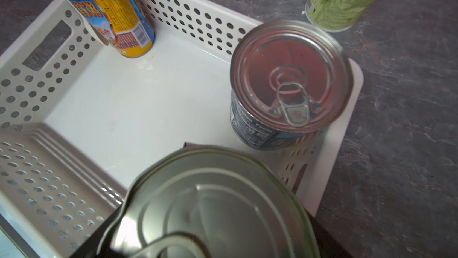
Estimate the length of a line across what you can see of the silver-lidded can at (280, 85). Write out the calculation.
Real size ≈ 8.4 cm
Edges: (231, 85), (352, 85)
Size in the image = 352 − 231 = 121 px
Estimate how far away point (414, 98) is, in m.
0.23
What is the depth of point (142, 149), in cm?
24.1
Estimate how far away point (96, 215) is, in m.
0.20
